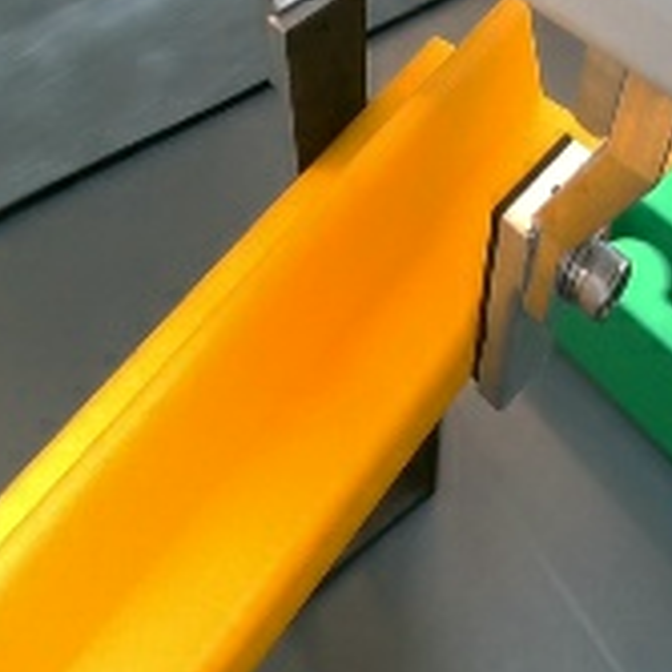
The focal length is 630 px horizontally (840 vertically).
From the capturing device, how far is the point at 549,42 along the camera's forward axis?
50.5 centimetres

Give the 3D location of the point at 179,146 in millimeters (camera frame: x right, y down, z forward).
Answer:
(-112, -102, 469)

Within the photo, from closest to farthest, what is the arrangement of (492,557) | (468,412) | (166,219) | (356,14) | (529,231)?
(529,231) < (356,14) < (492,557) < (468,412) < (166,219)

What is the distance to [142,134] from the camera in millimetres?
465

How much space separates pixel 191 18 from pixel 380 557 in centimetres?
33.4

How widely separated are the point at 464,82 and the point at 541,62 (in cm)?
39.1

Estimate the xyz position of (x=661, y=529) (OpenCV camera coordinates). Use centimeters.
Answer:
(15.9, 7.1, 29.2)

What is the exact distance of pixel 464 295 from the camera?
0.484 feet

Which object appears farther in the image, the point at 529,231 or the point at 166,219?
the point at 166,219

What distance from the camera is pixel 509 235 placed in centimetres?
12.0

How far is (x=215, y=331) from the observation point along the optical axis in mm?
121

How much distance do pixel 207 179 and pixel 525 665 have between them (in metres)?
0.32

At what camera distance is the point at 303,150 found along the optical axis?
6.41 inches

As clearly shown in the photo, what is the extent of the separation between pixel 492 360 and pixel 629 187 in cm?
4.7

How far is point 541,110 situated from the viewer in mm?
161

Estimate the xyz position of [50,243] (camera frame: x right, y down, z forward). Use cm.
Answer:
(-18.7, -4.5, 42.8)

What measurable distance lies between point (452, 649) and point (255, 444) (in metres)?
0.18

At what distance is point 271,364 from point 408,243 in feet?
0.13

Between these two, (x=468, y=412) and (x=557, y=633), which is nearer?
(x=557, y=633)

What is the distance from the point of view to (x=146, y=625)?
11.9 centimetres

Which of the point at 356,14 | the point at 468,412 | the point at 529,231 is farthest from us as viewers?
the point at 468,412

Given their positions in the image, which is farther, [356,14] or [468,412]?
[468,412]

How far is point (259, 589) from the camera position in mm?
121
